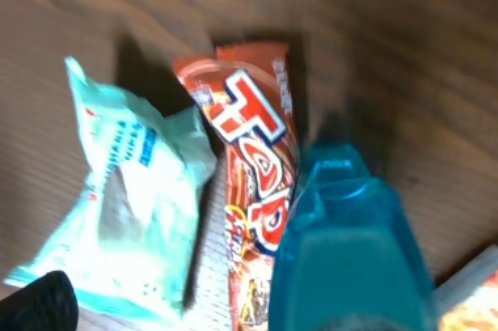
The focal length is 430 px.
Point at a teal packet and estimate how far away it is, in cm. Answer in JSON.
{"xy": [121, 242], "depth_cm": 19.1}
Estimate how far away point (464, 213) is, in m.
0.213
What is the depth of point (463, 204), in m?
0.213
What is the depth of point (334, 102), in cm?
21.5
